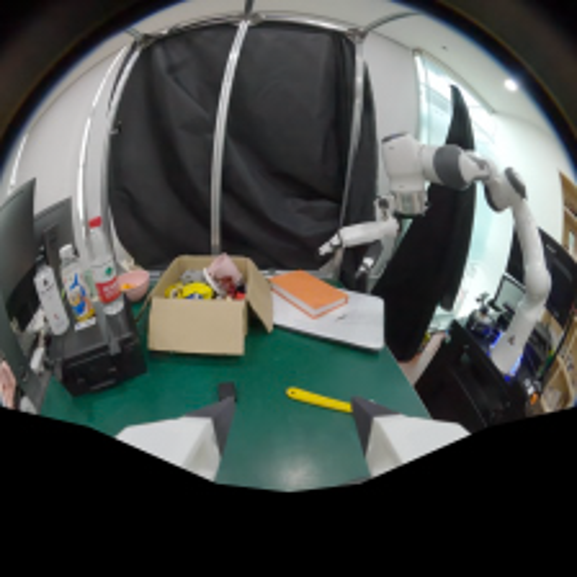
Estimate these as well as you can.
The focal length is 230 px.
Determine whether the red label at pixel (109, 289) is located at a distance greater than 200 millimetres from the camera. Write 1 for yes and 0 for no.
1
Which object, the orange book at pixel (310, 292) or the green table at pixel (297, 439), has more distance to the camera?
The orange book, it's more distant.
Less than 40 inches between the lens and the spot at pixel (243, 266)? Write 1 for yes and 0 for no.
1
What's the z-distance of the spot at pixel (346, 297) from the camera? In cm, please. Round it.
The spot at pixel (346, 297) sits about 72 centimetres away.
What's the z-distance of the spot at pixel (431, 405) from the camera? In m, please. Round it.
The spot at pixel (431, 405) sits about 0.77 metres away.
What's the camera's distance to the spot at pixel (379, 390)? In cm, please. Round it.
45 centimetres, roughly.
